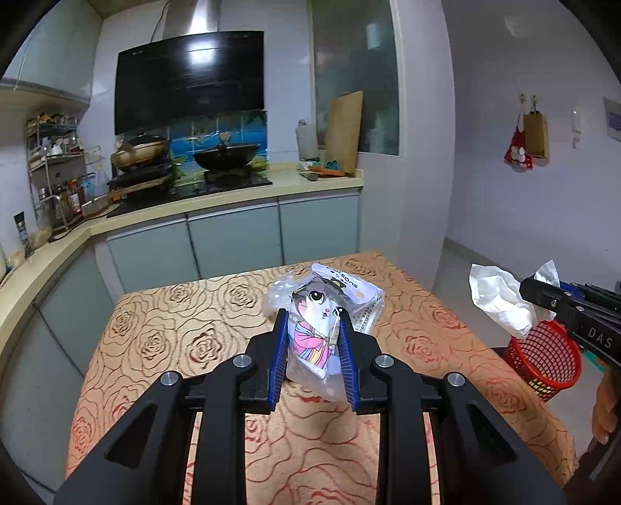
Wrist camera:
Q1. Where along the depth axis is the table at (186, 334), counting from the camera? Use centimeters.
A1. 34.6 cm.

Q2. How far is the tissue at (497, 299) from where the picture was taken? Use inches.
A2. 5.8 in.

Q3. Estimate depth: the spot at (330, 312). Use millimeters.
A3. 112 mm.

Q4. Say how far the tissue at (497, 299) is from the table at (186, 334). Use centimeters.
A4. 41.7 cm.

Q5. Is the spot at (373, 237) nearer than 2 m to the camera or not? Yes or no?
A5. Yes.

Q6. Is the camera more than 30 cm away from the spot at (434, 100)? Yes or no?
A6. Yes.

